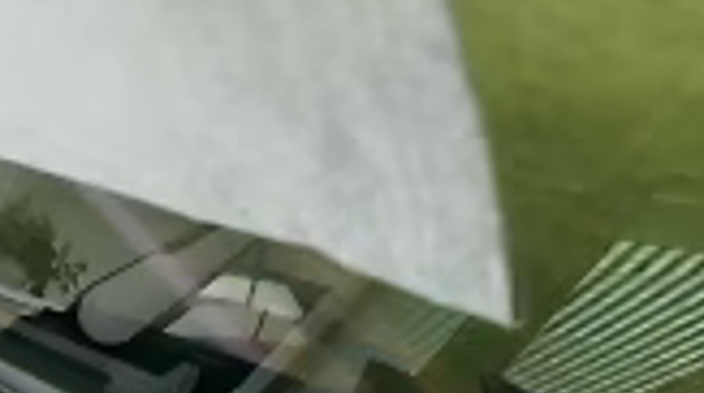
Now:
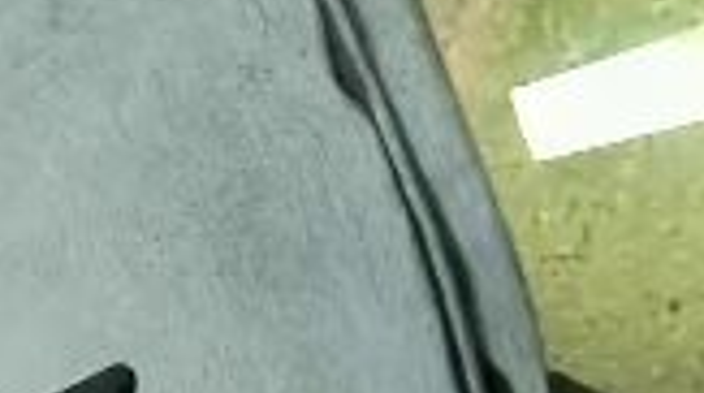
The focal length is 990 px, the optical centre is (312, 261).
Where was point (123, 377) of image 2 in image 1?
on the gripper
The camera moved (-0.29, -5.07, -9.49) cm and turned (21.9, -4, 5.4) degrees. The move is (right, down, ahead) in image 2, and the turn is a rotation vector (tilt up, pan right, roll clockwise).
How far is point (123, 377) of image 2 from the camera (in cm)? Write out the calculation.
In image 1: it moves with the camera, so can't triangulate
Depth ≈ 15.9 cm
